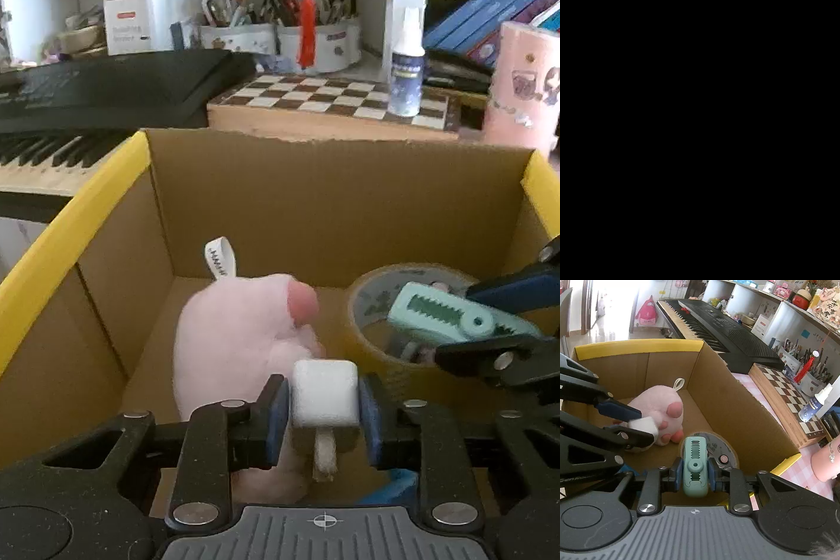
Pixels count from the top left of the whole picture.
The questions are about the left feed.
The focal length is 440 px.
* **pixel (206, 350) depth (from camera):** 188 mm
* **closest between pixel (189, 450) and the white foam-like cube at (325, 394):** pixel (189, 450)
* **pixel (82, 409) z-depth:** 204 mm
* **the cardboard box at (27, 277) distance from viewpoint:** 160 mm
* **pixel (121, 110) depth (from camera):** 525 mm
* **estimated depth of pixel (199, 207):** 279 mm
* **depth to pixel (69, 136):** 525 mm
